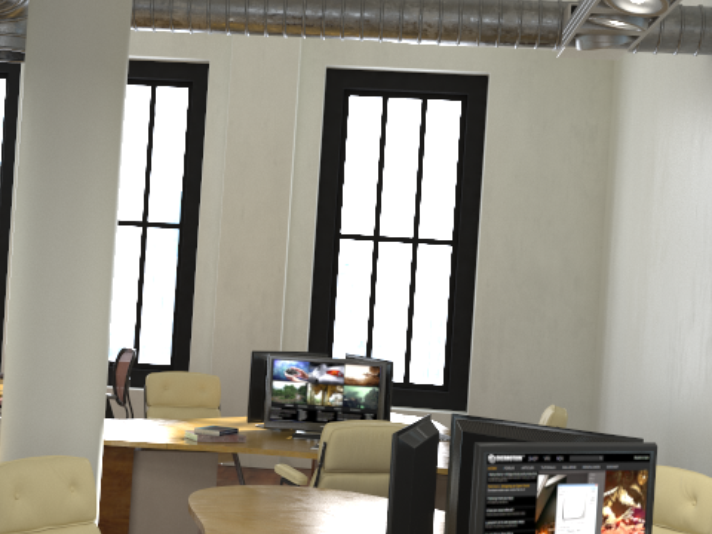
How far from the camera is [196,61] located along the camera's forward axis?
517 inches

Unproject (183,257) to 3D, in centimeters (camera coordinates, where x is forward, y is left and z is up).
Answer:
(1313, 175, 10)

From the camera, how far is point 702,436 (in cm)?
850

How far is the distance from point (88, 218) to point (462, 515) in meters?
2.40

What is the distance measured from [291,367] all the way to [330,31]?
2277 millimetres

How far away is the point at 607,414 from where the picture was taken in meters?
12.0

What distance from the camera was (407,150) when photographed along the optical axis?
814 inches

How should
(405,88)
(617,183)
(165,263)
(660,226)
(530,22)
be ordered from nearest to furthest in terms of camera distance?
(530,22) → (660,226) → (617,183) → (405,88) → (165,263)

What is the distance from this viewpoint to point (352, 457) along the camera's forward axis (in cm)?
747

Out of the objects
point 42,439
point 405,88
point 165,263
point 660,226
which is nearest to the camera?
point 42,439

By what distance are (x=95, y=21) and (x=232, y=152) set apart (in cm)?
636

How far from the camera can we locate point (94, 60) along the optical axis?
6355 millimetres

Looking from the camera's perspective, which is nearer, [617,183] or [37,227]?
[37,227]

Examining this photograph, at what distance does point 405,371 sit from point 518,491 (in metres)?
8.84

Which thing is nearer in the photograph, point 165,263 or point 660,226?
point 660,226

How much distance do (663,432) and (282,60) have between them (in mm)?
5306

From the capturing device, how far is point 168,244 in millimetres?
19684

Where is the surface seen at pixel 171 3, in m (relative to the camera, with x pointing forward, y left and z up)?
(8.83, 1.25, 1.78)

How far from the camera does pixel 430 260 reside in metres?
20.8

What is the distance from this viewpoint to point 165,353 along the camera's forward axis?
64.5 feet

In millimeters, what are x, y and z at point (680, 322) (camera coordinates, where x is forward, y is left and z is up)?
(9334, -2220, -386)

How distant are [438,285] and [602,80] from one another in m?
8.28

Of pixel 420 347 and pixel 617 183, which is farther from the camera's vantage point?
pixel 420 347
